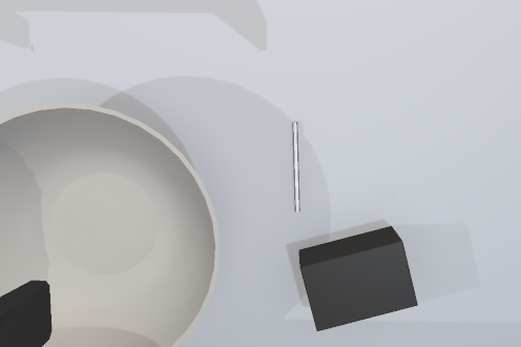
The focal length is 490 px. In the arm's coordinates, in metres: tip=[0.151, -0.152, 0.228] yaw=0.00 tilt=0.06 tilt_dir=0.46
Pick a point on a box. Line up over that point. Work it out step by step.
Box: at (356, 278)
Spot straight below the gripper: (292, 149)
Error right in the image ~ 0.046 m
Error up in the image ~ -0.083 m
Image right, in the arm's axes = (cos(yaw), sin(yaw)) = (cos(0.00), sin(0.00)) = (1.000, 0.000)
Image up, in the arm's axes = (-sin(yaw), cos(yaw)) = (0.000, 1.000)
Move = error right * image right + error up * image up = 0.046 * (1.000, 0.000) + (-0.083) * (0.000, 1.000) = (0.046, -0.083) m
New position = tip + move = (0.151, -0.152) + (0.046, -0.083) = (0.197, -0.235) m
Length of the move = sqrt(0.046**2 + (-0.083)**2) = 0.095 m
Lined up before the move (within 0.02 m)? 0.095 >= 0.02, so no
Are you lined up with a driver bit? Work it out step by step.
Driver bit: at (295, 166)
Spot straight below the gripper: (292, 149)
Error right in the image ~ 0.002 m
Error up in the image ~ -0.012 m
Image right, in the arm's axes = (cos(yaw), sin(yaw)) = (cos(0.00), sin(0.00)) = (1.000, 0.000)
Image up, in the arm's axes = (-sin(yaw), cos(yaw)) = (0.000, 1.000)
Move = error right * image right + error up * image up = 0.002 * (1.000, 0.000) + (-0.012) * (0.000, 1.000) = (0.002, -0.012) m
New position = tip + move = (0.151, -0.152) + (0.002, -0.012) = (0.153, -0.164) m
Length of the move = sqrt(0.002**2 + (-0.012)**2) = 0.012 m
Lined up (within 0.02 m)? 0.012 < 0.02, so yes
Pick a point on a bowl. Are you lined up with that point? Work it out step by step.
Bowl: at (77, 235)
Spot straight below the gripper: (292, 149)
Error right in the image ~ -0.158 m
Error up in the image ~ -0.066 m
Image right, in the arm's axes = (cos(yaw), sin(yaw)) = (cos(0.00), sin(0.00)) = (1.000, 0.000)
Image up, in the arm's axes = (-sin(yaw), cos(yaw)) = (0.000, 1.000)
Move = error right * image right + error up * image up = -0.158 * (1.000, 0.000) + (-0.066) * (0.000, 1.000) = (-0.158, -0.066) m
New position = tip + move = (0.151, -0.152) + (-0.158, -0.066) = (-0.007, -0.218) m
Length of the move = sqrt((-0.158)**2 + (-0.066)**2) = 0.171 m
Lined up (within 0.02 m)? 0.171 >= 0.02, so no
